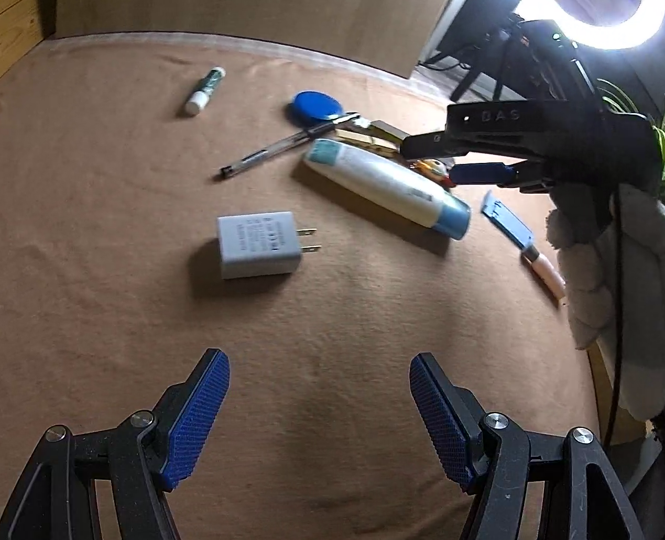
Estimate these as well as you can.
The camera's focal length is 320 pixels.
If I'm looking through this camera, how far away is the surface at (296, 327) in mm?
189 mm.
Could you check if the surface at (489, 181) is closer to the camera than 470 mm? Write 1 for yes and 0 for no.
1
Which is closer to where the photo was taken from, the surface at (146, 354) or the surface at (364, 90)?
The surface at (146, 354).
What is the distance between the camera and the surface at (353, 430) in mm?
170 mm.
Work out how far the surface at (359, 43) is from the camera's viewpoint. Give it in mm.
364 mm.
